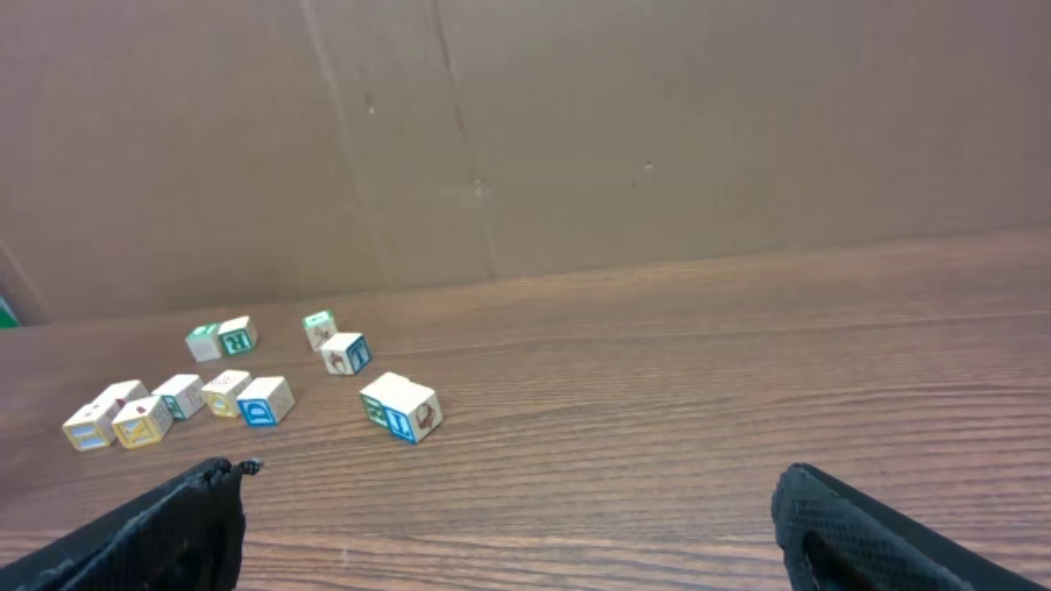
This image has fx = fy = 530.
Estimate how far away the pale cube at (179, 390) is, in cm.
48.9
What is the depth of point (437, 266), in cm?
67.0
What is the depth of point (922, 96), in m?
0.499
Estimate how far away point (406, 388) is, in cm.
41.9
